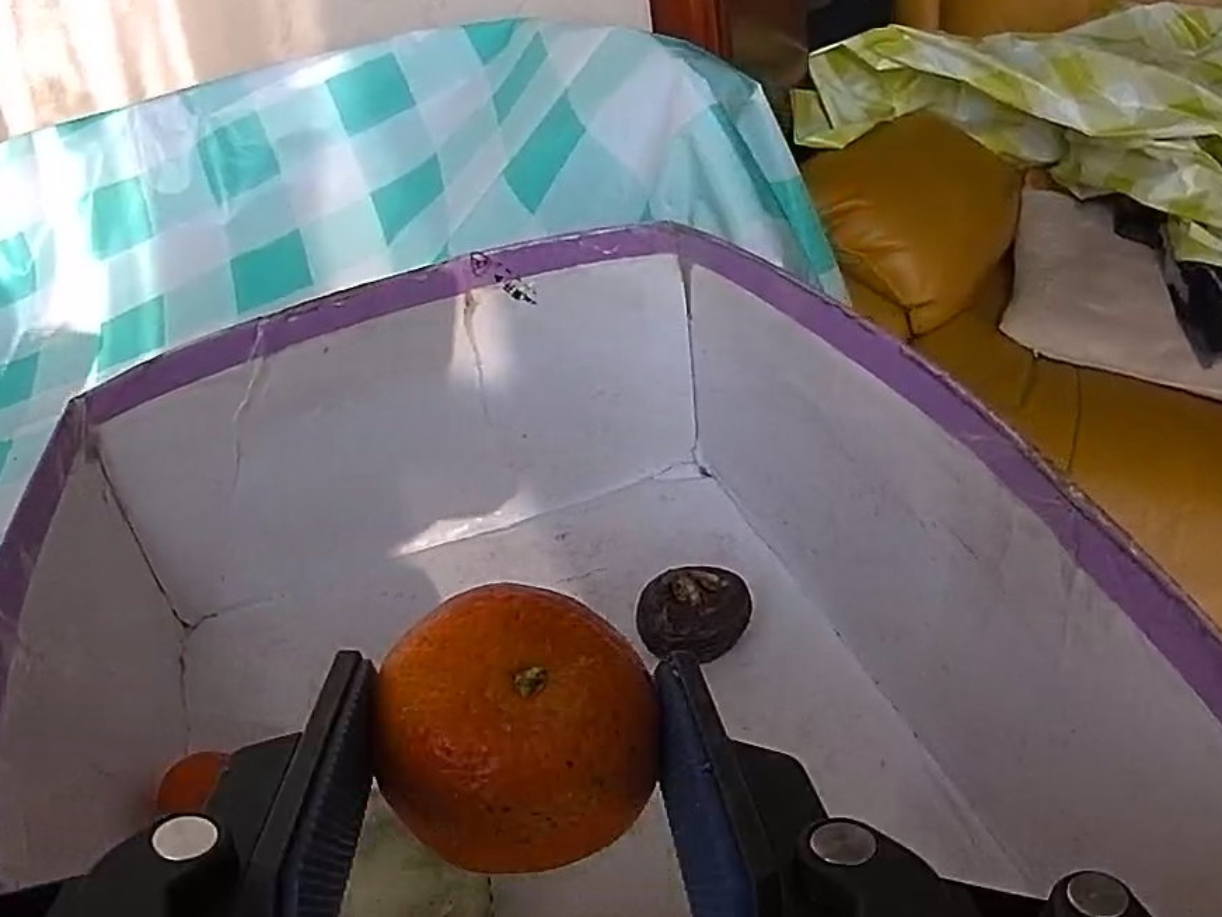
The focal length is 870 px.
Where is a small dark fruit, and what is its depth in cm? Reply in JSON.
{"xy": [697, 612], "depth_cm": 28.6}
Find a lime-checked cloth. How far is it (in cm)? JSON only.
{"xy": [1170, 125], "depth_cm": 69.0}
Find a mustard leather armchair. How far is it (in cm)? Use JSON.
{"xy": [1198, 433], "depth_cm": 63.1}
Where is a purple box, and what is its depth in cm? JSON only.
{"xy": [1025, 610], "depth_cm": 18.5}
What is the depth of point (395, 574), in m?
0.354
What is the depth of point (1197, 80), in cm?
68.7
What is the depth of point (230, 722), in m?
0.301
